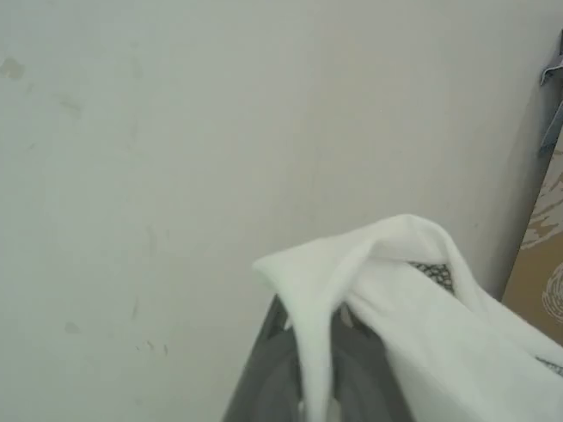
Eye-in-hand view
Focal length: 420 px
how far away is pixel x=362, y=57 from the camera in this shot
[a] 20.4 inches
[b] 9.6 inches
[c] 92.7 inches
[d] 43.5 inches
[a]
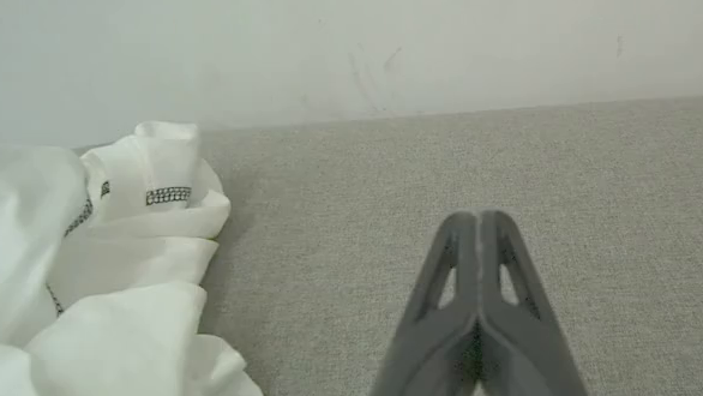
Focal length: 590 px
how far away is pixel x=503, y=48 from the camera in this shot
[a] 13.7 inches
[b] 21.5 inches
[b]
